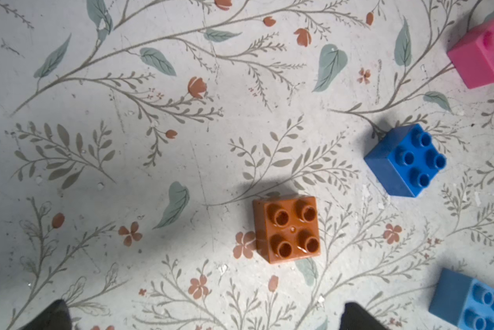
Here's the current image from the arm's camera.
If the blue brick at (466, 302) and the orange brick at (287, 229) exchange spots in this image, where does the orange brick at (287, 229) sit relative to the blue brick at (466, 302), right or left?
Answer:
right
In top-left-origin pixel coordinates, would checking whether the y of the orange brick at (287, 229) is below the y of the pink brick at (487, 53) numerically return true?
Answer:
no
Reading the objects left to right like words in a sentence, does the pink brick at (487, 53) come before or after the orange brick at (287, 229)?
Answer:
after
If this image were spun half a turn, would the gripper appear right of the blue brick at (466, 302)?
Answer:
yes
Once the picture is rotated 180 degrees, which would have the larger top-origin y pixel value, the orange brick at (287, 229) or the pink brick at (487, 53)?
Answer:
the pink brick
